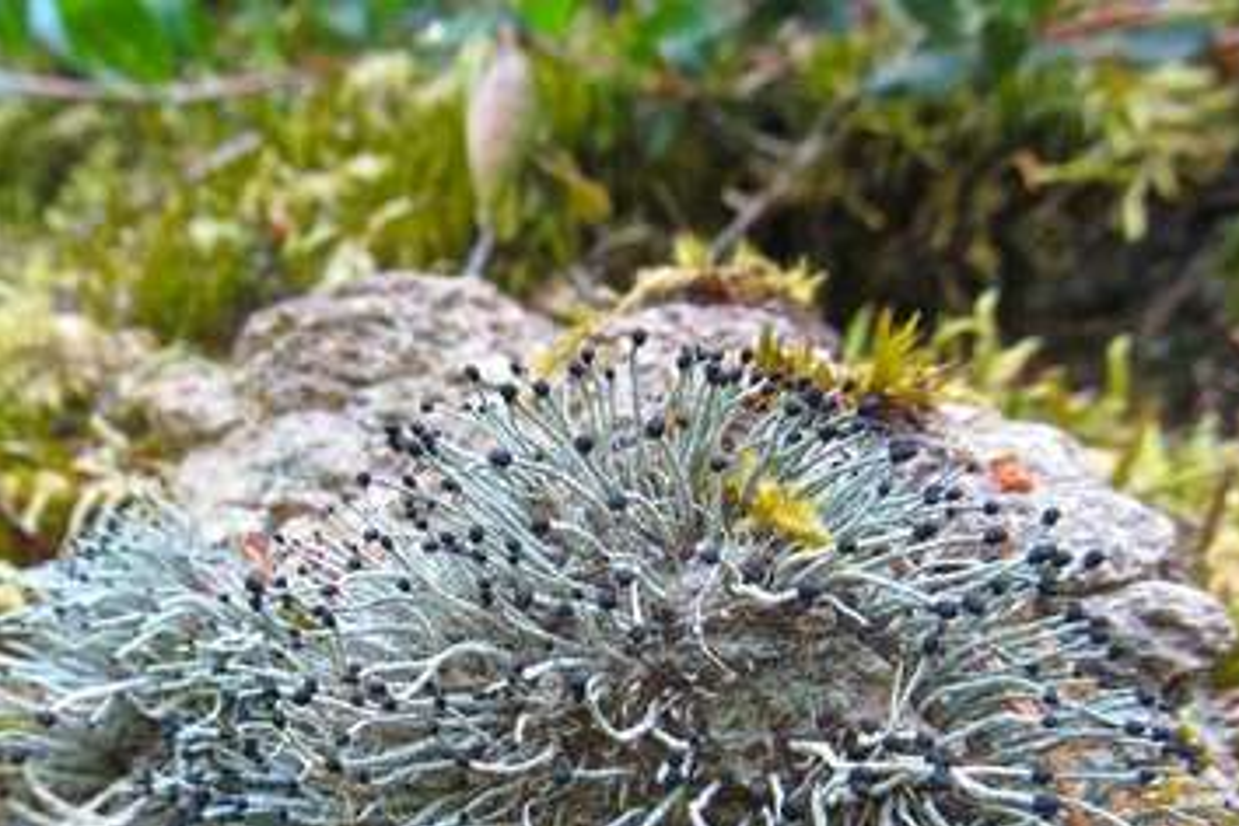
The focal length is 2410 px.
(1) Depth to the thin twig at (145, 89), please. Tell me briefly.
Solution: Roughly 22.3cm from the viewpoint.
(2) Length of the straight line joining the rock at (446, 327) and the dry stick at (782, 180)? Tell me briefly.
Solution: I get 4.5cm.
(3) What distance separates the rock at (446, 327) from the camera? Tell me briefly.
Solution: I'd say 17.6cm.
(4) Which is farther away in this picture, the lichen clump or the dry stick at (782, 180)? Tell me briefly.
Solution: Probably the dry stick.
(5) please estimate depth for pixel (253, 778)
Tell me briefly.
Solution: Around 14.7cm.
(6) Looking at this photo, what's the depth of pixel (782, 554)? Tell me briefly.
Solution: About 14.3cm.
